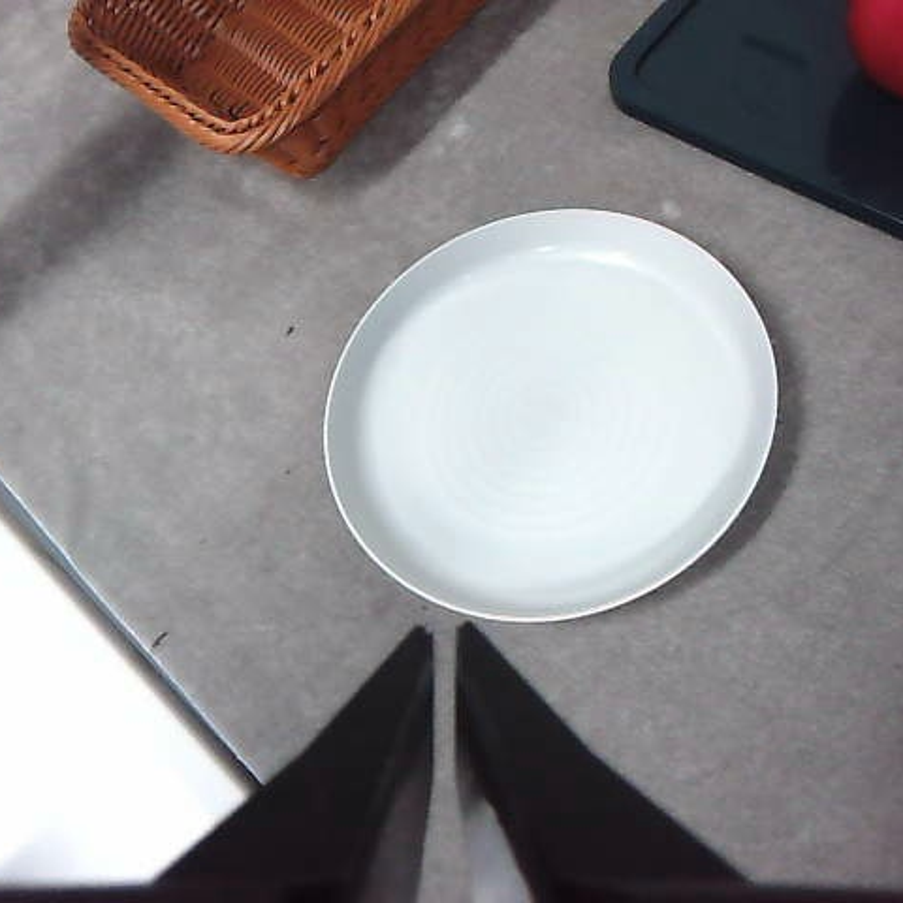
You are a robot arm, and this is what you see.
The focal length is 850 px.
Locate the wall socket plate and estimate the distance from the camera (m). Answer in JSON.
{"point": null, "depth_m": null}
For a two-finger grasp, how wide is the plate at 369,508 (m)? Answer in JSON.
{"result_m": 0.184}
